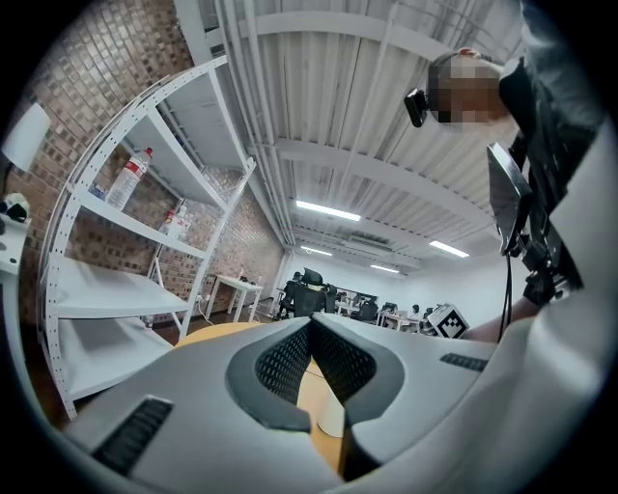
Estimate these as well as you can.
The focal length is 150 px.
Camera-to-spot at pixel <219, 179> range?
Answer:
150 cm.
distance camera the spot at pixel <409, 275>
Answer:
438 cm.
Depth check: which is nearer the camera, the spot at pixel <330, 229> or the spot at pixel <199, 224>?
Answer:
The spot at pixel <199, 224>.
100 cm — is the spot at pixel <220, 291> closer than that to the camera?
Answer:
No.
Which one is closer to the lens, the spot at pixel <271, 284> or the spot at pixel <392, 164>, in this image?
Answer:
The spot at pixel <392, 164>.
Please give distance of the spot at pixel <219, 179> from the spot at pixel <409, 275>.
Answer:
563 cm.
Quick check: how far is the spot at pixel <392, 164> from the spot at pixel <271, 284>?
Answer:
465 cm.
